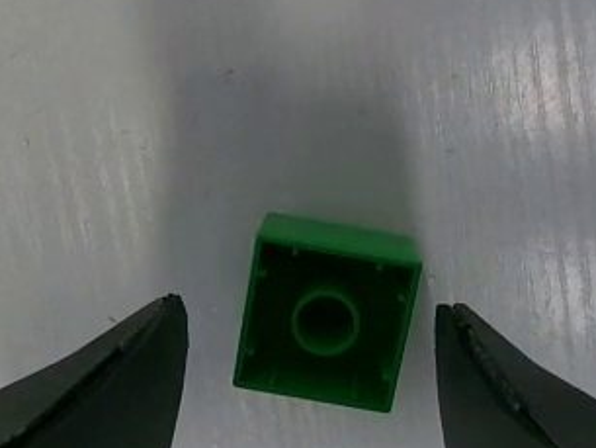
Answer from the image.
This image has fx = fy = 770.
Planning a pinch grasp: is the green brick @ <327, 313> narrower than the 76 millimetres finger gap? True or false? true
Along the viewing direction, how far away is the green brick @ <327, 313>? about 5.8 inches
